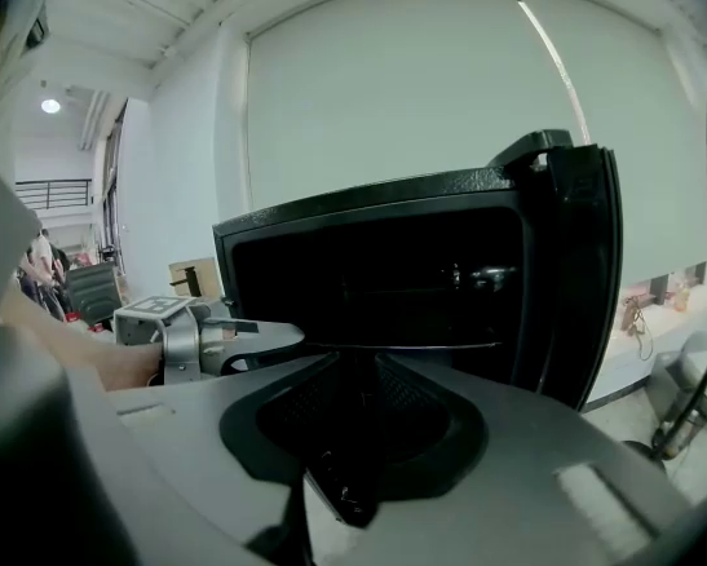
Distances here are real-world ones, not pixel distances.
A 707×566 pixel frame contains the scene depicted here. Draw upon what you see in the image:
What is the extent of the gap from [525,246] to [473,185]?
6.4cm

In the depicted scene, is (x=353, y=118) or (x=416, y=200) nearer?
(x=416, y=200)

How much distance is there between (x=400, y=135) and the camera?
62.5cm

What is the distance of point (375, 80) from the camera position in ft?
1.882

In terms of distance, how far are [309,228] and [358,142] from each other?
73.3 cm

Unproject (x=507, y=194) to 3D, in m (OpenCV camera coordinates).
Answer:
(0.117, -0.065, 0.115)

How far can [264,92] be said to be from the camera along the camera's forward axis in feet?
2.427

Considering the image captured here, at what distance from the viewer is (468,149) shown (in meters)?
0.562

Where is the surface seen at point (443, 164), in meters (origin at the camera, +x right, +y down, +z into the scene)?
(0.341, -0.441, 0.611)

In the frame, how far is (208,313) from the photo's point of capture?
7.41 inches

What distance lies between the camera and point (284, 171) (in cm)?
82.9

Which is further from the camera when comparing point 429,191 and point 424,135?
point 424,135

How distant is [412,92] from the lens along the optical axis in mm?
549

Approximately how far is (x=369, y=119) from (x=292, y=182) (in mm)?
447

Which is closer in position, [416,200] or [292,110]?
[416,200]

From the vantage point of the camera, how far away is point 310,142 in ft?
2.452

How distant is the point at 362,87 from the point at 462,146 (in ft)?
1.646
